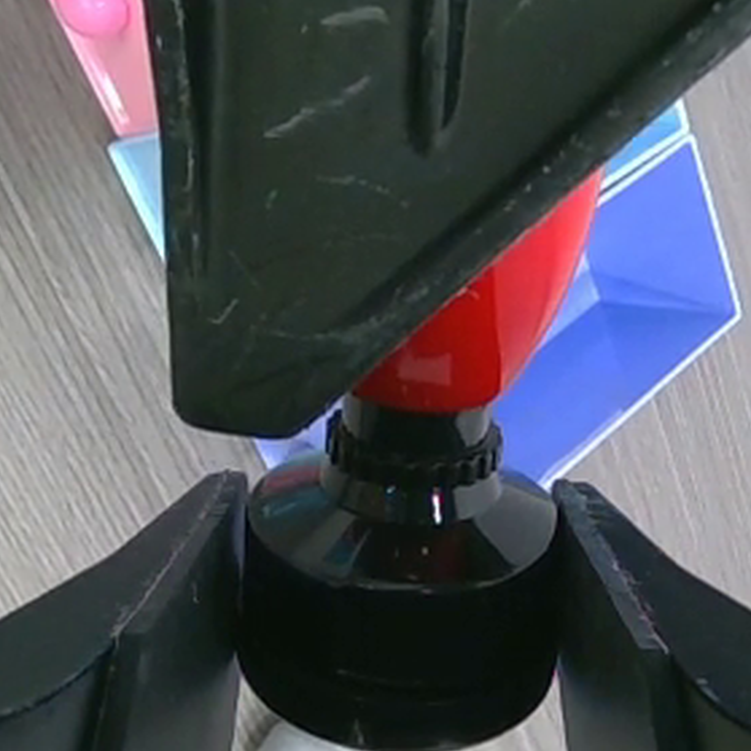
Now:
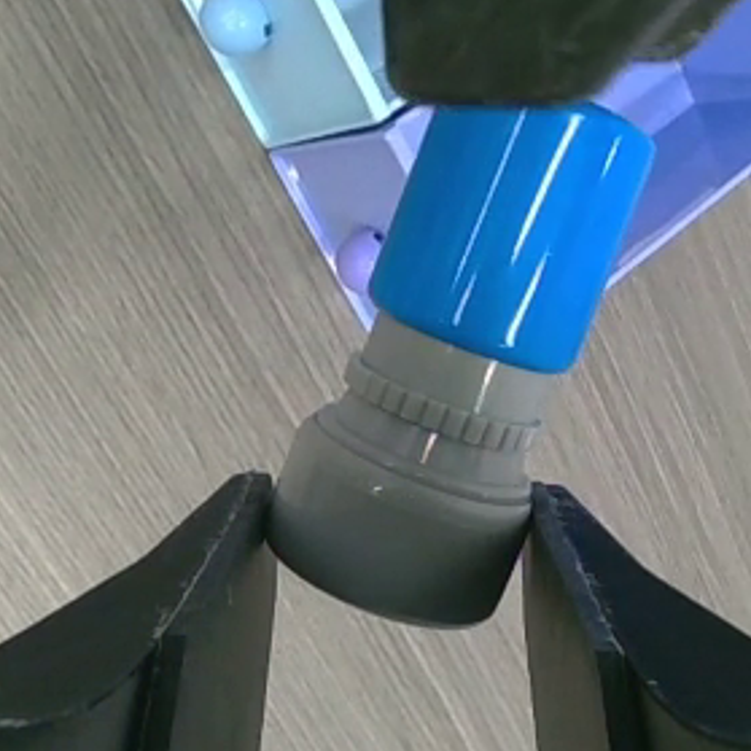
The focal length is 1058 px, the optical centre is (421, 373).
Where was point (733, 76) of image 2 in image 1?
[634, 282]
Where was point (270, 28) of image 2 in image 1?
hidden
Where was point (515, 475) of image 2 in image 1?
moved
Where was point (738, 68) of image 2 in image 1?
[642, 279]
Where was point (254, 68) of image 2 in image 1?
hidden
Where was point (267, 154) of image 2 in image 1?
hidden
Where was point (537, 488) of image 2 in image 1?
on the gripper
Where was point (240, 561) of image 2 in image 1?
on the gripper
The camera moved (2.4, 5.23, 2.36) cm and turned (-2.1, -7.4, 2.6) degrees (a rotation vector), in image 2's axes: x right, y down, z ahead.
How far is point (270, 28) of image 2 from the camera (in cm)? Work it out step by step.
In image 1: hidden, so can't triangulate
Depth by eye: about 27.8 cm
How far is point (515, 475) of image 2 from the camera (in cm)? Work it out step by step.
In image 1: it moved, so can't triangulate
Depth by eye: about 12.9 cm
